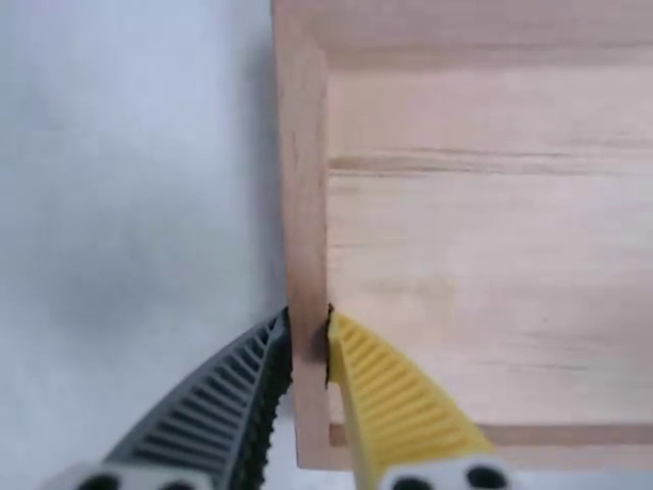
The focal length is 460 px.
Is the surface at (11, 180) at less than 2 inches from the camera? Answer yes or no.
No
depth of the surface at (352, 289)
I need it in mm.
128
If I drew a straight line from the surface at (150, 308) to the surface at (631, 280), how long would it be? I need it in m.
0.136
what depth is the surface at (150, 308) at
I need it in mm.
138
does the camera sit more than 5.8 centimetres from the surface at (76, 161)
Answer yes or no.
Yes
